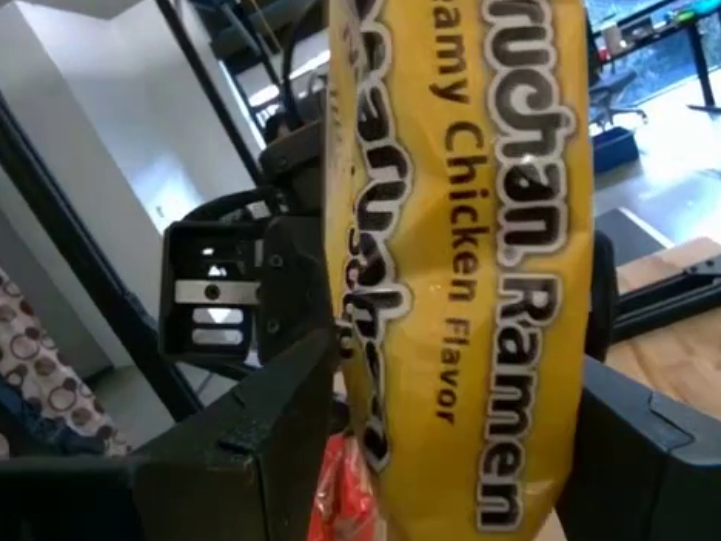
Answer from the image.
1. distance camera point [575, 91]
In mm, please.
69 millimeters
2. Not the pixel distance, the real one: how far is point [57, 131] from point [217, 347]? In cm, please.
412 centimeters
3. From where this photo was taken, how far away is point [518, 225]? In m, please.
0.07 meters
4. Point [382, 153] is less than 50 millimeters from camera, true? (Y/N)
N
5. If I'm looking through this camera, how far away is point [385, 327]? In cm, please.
8 centimeters
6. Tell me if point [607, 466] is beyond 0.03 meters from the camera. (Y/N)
Y
